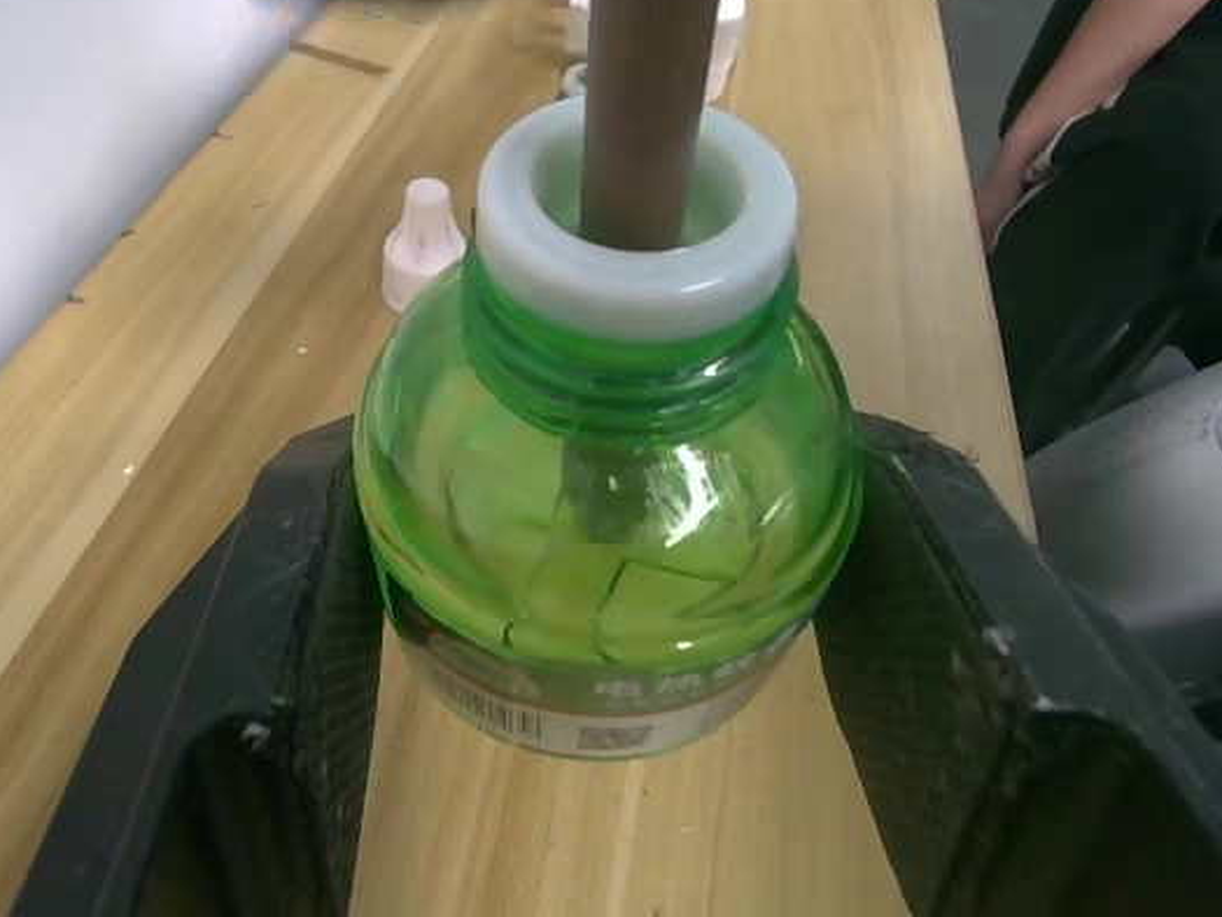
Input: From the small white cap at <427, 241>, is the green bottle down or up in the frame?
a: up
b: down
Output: b
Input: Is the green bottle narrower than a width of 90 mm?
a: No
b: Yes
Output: b
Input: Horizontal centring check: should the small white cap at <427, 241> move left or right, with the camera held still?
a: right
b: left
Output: a
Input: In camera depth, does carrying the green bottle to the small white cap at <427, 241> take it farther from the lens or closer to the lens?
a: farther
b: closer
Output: a
